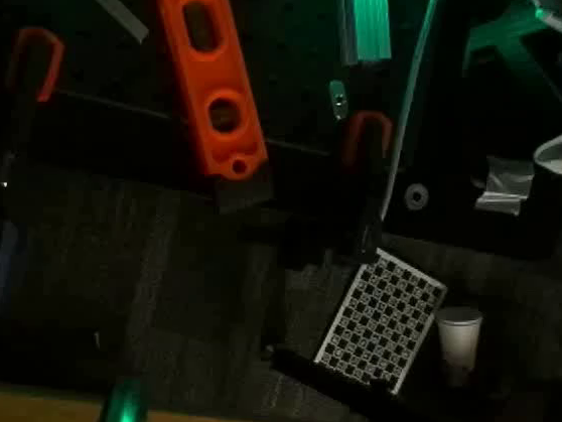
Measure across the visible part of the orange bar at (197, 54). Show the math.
True size ≈ 4.4 cm
Opposite edges: (172, 61), (240, 44)
Size in the image = √((240 − 172)² + (61 − 44)²) = 70 px
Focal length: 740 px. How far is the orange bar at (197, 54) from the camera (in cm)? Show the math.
Distance from the camera = focal length × true size / size in the image = 740 × 4.4 / 70 = 46.5 cm
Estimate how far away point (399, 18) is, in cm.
51.4
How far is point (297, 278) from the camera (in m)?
1.50
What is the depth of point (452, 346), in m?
1.57
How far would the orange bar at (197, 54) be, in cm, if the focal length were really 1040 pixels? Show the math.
Distance from the camera = focal length × true size / size in the image = 1040 × 4.4 / 70 = 65.4 cm
